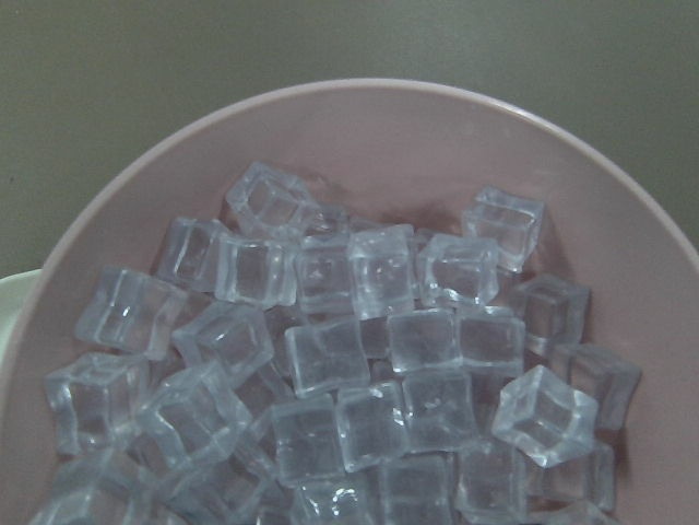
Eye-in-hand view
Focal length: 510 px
**The point at (494,24) from the point at (569,468), distance, in cm?**
approx. 25.1cm

**Tell me whether the point at (463,255) is closer to the camera than the point at (583,118). Reply YES or NO.**
YES

**So how far away from us is the point at (555,221) in this picture, in cm?**
approx. 18.1cm

**Tell me how far into the scene the point at (272,317) sits, measured from the camera. (in cm)**
approx. 17.6cm

**At what distance from the camera does the point at (360,23) appear, in cm?**
approx. 29.9cm

**Along the viewing direction, how far away is the point at (494,24), in cm?**
approx. 30.2cm

**How far does the point at (463,255) sit from the point at (360,23), in cm?**
approx. 18.6cm

**How far away from the viewer does the point at (569,468) sit, in cm?**
approx. 16.3cm

